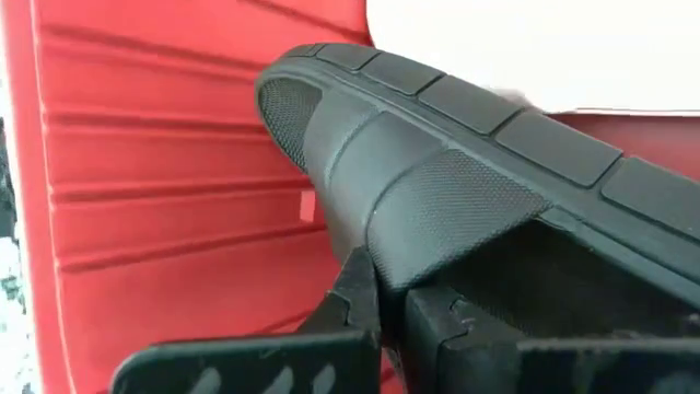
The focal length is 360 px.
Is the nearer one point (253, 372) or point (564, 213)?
point (253, 372)

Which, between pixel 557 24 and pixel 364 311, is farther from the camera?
pixel 557 24

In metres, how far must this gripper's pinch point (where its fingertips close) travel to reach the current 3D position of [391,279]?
0.023

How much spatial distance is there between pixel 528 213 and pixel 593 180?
0.055 ft

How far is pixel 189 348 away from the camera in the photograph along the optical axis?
0.035 meters

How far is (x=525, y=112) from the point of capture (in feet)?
0.316

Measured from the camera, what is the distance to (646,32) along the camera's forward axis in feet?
0.433

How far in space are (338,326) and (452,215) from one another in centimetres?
4.2

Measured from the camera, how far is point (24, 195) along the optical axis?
0.464 feet

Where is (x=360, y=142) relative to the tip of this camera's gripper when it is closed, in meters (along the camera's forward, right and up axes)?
(0.000, -0.008, 0.037)

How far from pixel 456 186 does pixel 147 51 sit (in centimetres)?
15.0

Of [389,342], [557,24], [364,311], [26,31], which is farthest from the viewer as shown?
[557,24]

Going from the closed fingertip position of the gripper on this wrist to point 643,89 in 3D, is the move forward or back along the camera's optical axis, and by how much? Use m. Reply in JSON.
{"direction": "forward", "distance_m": 0.025}

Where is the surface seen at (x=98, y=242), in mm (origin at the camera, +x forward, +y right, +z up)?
(162, -117, -19)

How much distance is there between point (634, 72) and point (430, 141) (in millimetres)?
101

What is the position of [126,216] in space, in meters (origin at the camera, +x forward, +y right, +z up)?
(0.168, -0.108, -0.007)

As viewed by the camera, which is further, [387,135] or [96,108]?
[96,108]

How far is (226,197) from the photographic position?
20.0 centimetres

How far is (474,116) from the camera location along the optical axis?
0.098 meters

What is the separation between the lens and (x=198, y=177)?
0.187 meters

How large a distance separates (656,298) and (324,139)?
0.321 feet

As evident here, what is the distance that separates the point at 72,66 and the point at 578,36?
0.681ft

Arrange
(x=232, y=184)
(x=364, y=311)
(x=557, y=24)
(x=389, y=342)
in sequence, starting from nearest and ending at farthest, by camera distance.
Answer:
(x=364, y=311)
(x=389, y=342)
(x=557, y=24)
(x=232, y=184)

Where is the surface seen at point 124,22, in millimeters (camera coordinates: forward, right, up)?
(148, -97, 75)

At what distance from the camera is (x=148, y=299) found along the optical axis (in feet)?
0.582

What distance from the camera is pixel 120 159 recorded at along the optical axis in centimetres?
16.0

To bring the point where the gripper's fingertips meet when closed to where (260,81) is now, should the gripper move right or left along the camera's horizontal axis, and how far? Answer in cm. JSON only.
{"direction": "left", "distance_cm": 5.1}
